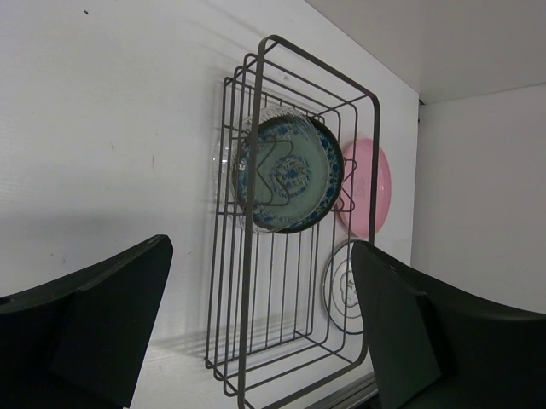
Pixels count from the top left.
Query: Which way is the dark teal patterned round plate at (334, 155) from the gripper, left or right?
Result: right
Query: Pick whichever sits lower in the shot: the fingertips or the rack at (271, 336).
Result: the rack at (271, 336)
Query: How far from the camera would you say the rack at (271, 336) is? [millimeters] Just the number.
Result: 514
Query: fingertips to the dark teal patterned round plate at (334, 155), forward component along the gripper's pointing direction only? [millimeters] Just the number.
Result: 221
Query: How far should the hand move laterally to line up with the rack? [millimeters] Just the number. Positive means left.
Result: -3
